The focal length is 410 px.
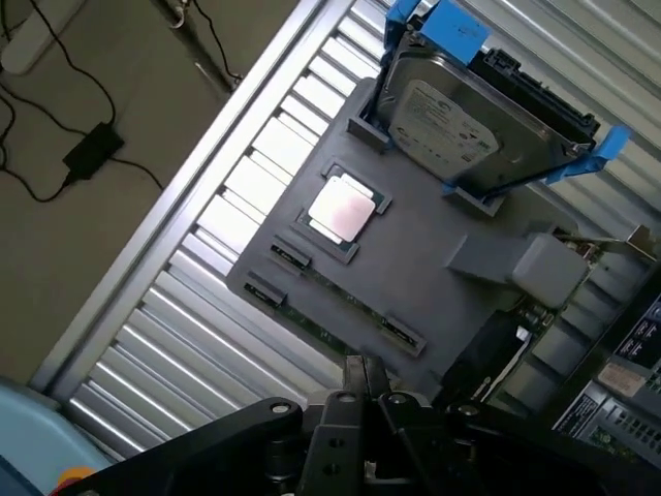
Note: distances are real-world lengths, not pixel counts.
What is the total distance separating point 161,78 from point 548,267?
49.57 inches

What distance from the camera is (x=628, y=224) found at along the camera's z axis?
13.33 inches

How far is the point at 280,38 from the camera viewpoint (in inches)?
13.16

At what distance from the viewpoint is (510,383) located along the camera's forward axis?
34.6 centimetres

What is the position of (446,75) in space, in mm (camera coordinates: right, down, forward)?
(55, -82, 188)

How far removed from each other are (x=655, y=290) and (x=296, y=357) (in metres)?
0.294

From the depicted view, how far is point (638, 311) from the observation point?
32.0 centimetres

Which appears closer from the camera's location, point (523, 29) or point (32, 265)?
point (523, 29)

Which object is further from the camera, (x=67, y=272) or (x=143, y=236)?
(x=67, y=272)

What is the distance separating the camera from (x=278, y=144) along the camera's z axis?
13.29 inches

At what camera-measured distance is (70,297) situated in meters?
1.208

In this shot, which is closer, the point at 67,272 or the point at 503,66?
the point at 503,66

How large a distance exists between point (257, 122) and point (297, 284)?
0.139 metres

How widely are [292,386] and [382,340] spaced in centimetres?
8.7

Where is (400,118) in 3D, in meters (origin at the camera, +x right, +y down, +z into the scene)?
(0.046, -0.088, 0.265)

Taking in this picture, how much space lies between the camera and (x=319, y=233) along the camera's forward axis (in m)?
0.321

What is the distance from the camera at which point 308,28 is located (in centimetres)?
34.0

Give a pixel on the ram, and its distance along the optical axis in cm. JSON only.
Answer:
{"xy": [341, 332], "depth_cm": 33.5}
